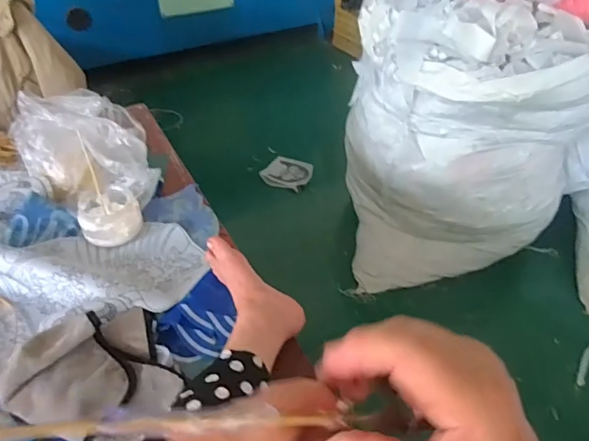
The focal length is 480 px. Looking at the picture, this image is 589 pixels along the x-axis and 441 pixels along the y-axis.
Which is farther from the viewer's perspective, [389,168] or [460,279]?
[460,279]

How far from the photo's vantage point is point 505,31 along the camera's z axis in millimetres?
1196

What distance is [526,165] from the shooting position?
1.432 meters

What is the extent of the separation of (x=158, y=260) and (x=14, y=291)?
0.239m

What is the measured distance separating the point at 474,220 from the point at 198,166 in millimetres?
1401

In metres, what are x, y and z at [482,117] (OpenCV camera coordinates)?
(0.507, -0.279, 1.300)

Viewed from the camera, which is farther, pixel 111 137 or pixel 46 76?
pixel 46 76

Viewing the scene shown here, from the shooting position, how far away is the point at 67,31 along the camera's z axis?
2513 mm

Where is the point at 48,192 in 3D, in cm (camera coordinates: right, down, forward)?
(-49.0, -5.5, 96.3)

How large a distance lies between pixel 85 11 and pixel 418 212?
204.9 centimetres

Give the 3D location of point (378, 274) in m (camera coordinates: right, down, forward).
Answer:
(0.299, 0.193, 1.726)

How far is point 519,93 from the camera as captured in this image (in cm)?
117.3

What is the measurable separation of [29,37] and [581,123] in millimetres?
1655

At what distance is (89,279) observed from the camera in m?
0.804

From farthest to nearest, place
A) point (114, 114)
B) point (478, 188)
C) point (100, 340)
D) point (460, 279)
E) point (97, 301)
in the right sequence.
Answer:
1. point (460, 279)
2. point (478, 188)
3. point (114, 114)
4. point (97, 301)
5. point (100, 340)

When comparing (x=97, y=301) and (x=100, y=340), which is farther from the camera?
(x=97, y=301)

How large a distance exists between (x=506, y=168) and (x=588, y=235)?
609 millimetres

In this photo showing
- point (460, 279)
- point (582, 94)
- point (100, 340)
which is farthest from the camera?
point (460, 279)

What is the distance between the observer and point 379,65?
1390 mm

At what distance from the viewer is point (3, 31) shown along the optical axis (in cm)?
140.5

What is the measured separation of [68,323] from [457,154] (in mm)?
1092

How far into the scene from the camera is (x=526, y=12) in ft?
3.859

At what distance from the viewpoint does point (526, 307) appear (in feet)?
5.649
